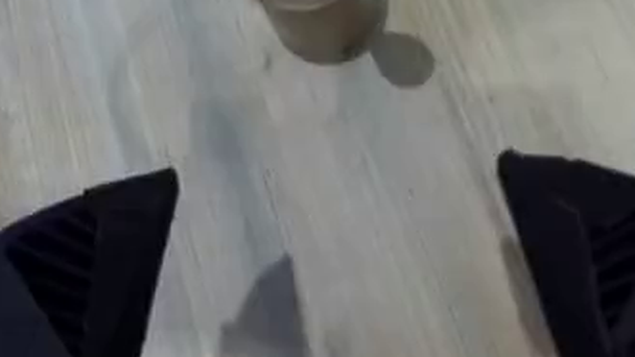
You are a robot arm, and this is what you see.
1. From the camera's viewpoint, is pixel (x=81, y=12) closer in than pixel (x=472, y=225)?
No
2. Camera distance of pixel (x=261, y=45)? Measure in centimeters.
It's roughly 35.4cm from the lens.
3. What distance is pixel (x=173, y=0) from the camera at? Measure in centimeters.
36.6cm, roughly.
